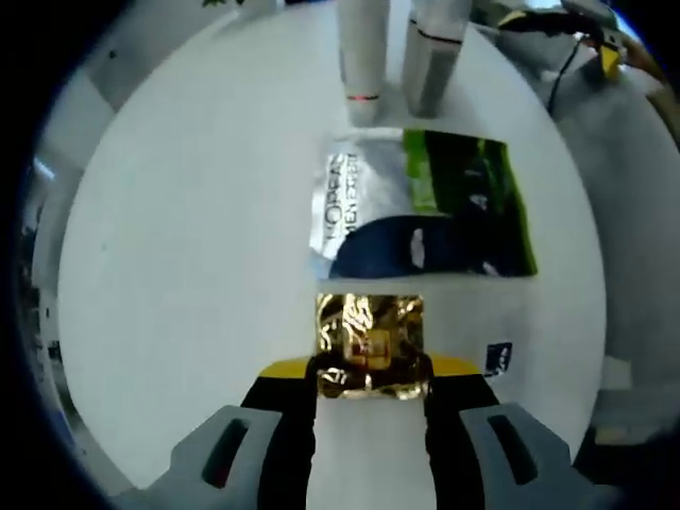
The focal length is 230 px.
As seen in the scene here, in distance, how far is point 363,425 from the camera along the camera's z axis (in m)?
0.113

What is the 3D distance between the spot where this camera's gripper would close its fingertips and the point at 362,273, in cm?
4.4

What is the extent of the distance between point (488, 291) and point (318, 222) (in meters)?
0.119

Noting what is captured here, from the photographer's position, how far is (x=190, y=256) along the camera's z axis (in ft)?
0.459

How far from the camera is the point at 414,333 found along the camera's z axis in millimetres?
123

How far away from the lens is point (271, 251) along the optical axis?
0.139 meters

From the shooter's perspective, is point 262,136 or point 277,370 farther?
point 262,136

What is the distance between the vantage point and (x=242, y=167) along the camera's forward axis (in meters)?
0.155

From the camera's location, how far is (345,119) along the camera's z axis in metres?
0.162

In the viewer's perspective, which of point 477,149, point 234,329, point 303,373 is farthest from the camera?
point 477,149

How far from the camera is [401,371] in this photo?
118 mm

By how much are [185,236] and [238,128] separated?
115 millimetres

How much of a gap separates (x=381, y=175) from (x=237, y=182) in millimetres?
113

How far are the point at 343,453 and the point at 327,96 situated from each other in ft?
0.959

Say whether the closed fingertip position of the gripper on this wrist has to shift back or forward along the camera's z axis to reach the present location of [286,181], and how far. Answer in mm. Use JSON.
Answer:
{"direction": "forward", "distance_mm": 26}

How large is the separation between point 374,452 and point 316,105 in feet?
0.917

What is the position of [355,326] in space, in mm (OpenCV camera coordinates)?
(-3, 37, 124)

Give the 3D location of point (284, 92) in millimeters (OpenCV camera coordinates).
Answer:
(-80, -176, 177)

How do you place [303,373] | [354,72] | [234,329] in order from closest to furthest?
1. [303,373]
2. [354,72]
3. [234,329]

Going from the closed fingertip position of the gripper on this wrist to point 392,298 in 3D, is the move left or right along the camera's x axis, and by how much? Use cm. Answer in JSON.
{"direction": "right", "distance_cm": 2.1}

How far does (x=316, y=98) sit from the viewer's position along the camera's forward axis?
172mm

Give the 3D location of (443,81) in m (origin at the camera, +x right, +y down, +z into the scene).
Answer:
(0.061, -0.133, 0.118)

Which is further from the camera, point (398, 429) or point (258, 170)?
point (258, 170)

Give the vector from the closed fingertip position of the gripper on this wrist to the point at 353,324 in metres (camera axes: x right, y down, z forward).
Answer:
(-0.002, -0.015, 0.000)

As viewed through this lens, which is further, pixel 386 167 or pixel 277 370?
pixel 386 167

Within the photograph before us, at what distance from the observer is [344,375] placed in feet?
0.389

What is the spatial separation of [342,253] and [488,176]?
124 mm
